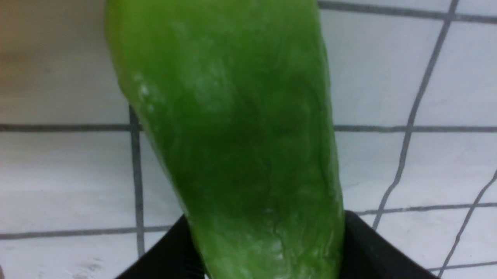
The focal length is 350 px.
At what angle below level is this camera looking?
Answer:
60 degrees
